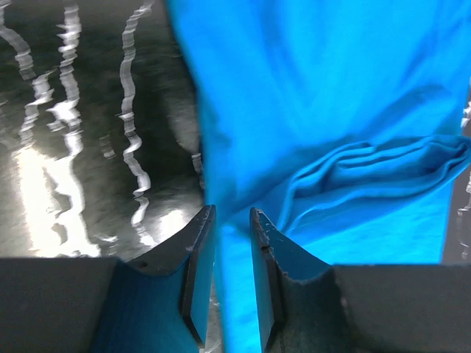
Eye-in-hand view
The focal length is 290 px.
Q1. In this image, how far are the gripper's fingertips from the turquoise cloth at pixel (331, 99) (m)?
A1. 0.107

